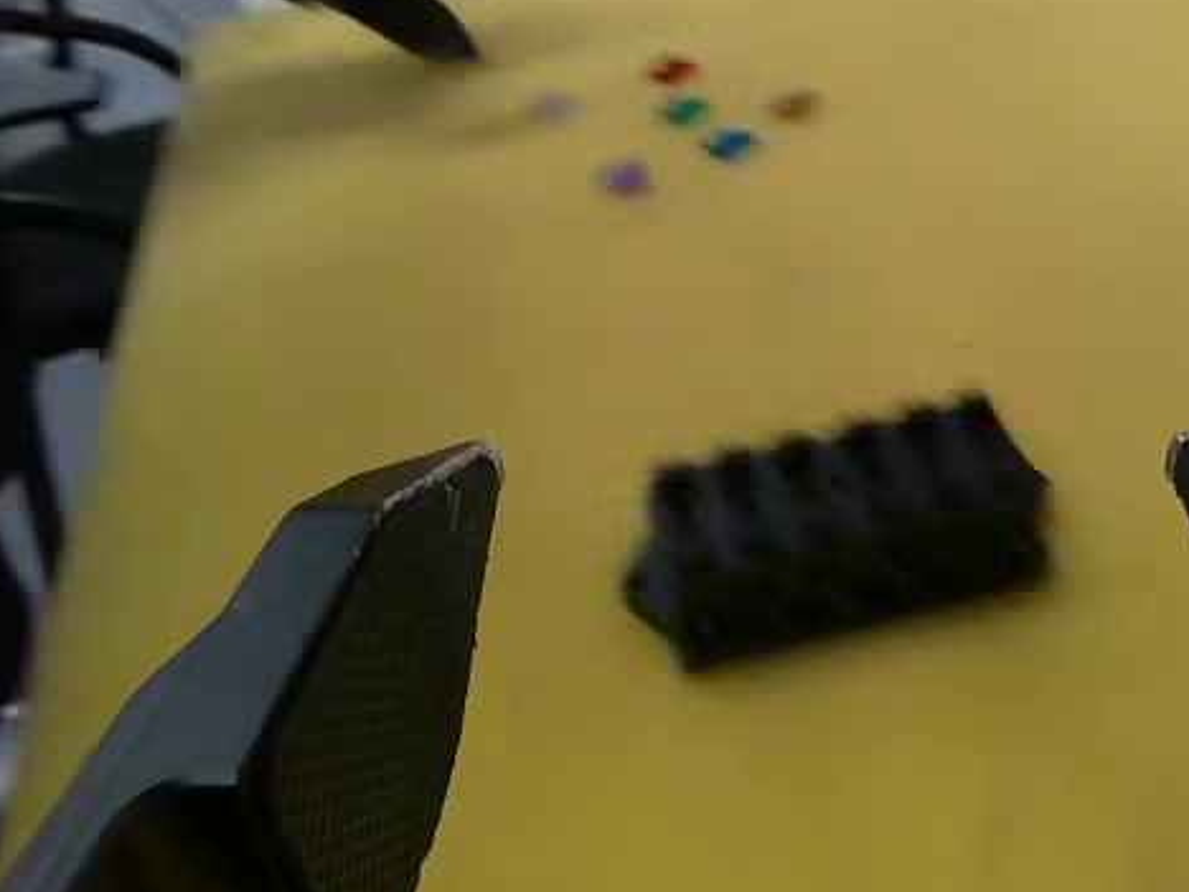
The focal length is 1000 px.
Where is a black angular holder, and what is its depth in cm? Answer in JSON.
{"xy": [804, 540], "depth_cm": 23.5}
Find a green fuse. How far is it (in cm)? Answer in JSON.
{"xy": [684, 110], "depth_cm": 44.9}
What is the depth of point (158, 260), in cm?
41.0
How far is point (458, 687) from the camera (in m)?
0.09
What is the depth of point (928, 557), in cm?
24.4
